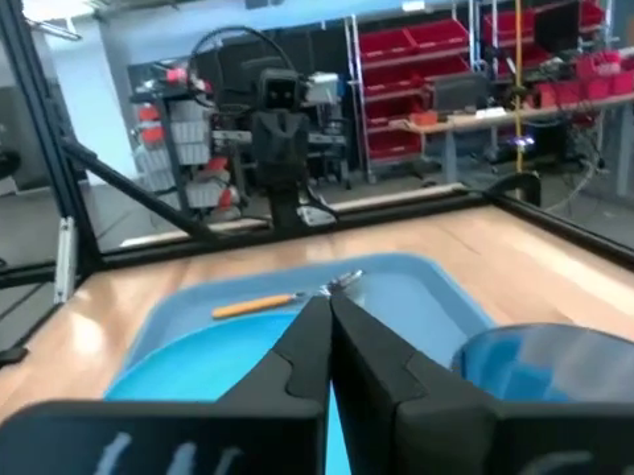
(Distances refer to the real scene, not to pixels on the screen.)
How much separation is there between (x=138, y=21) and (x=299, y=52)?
5.753 feet

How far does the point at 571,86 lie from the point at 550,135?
1.202m

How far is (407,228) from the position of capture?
713 mm

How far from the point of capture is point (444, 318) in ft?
1.473

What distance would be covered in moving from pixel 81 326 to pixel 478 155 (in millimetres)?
3678

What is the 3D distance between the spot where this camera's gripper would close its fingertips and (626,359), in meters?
0.177

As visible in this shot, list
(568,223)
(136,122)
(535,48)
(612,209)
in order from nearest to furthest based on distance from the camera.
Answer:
(568,223), (136,122), (612,209), (535,48)

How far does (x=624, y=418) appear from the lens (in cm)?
3.6

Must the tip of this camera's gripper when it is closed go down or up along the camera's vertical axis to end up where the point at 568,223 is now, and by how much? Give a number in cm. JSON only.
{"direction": "up", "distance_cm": 3.8}

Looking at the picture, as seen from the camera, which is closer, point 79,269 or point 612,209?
point 79,269

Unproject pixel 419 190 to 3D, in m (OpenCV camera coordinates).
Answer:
(0.207, -0.096, 0.893)

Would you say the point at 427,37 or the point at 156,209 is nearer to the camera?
the point at 156,209

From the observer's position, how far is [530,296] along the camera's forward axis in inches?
18.30

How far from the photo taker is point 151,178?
2.493m

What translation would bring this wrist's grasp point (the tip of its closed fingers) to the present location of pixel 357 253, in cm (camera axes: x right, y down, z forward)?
(5.6, 0.6, 53.3)

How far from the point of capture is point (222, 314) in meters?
0.501

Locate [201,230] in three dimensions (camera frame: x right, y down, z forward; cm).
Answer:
(-20.2, -1.3, 73.0)

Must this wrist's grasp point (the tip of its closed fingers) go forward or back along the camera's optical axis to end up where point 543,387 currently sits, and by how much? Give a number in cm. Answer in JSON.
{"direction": "forward", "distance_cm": 10.5}

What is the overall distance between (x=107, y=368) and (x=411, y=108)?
4409 mm

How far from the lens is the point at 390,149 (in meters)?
4.494

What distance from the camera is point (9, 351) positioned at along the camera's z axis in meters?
0.465

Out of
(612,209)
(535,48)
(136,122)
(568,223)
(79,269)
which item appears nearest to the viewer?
(568,223)

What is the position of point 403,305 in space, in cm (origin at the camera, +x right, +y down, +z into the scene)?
(9.5, 7.6, 48.4)

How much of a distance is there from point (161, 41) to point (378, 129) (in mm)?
2484

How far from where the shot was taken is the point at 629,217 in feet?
9.025

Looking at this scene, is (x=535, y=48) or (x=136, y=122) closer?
(x=136, y=122)

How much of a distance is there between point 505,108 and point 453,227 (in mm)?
2395
